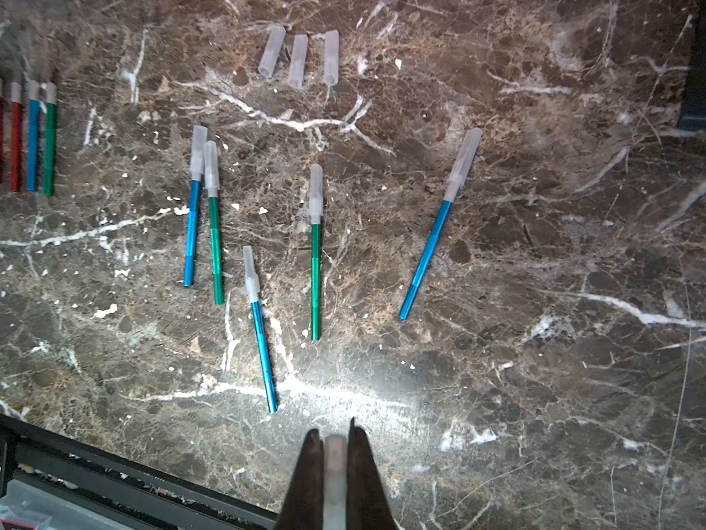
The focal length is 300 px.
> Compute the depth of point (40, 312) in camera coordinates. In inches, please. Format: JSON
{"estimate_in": 12.1}
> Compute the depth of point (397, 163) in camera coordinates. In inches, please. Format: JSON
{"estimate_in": 10.0}
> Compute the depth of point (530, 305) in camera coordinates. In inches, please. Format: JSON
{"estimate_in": 9.4}
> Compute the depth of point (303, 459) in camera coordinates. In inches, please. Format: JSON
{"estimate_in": 3.0}
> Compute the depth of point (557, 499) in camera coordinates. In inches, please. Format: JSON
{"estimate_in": 9.1}
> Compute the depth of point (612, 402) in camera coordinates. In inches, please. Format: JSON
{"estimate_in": 9.0}
